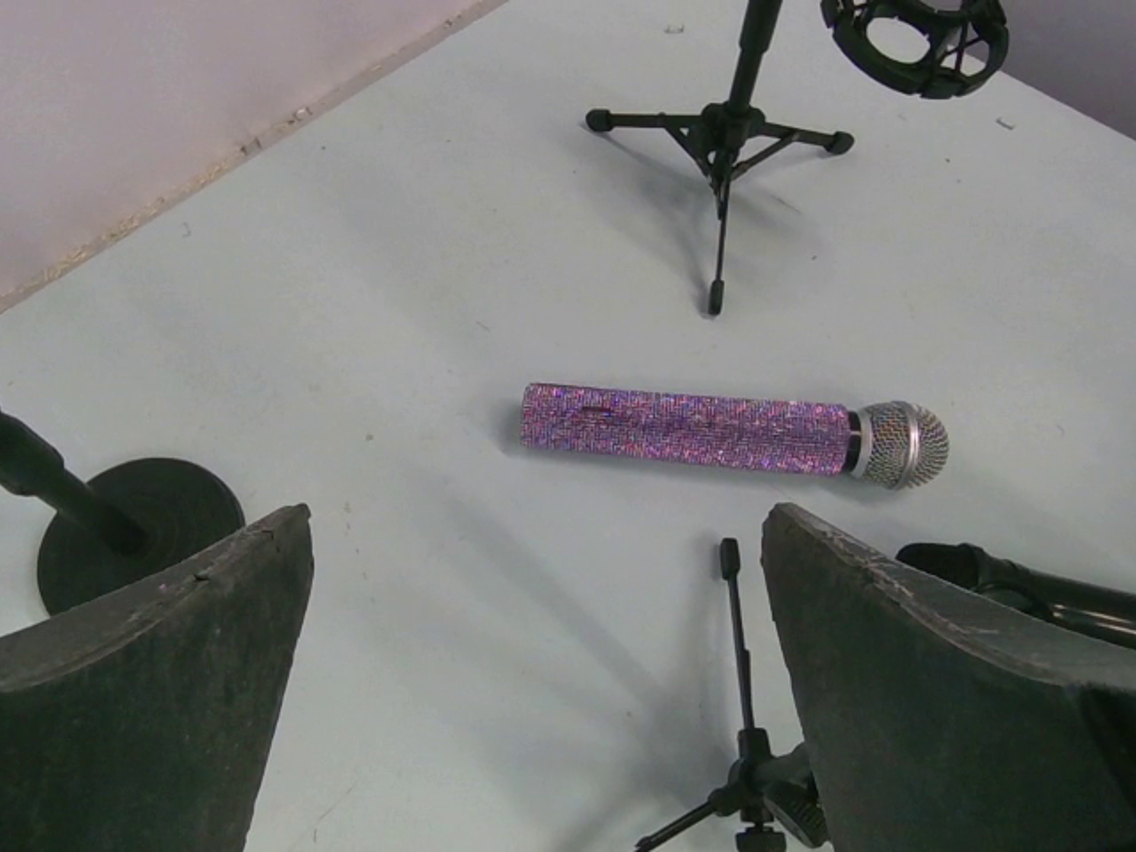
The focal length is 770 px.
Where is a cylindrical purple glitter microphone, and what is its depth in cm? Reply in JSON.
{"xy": [881, 442], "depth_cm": 41.4}
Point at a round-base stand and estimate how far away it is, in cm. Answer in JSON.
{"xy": [171, 496], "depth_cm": 42.9}
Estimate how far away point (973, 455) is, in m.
0.458
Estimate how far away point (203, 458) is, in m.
0.456
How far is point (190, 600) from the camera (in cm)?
9.8
